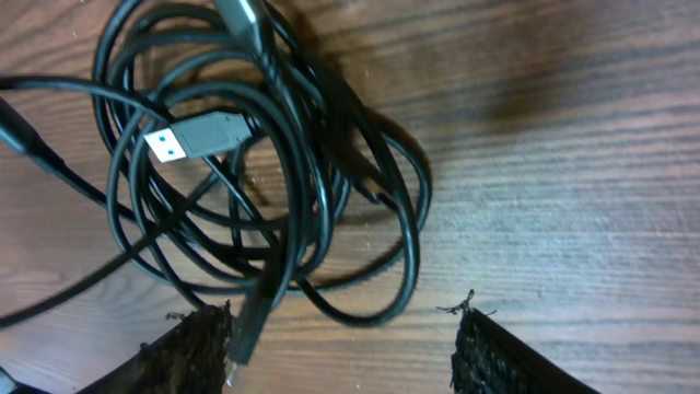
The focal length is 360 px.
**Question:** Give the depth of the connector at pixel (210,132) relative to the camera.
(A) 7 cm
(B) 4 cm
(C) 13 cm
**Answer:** (C)

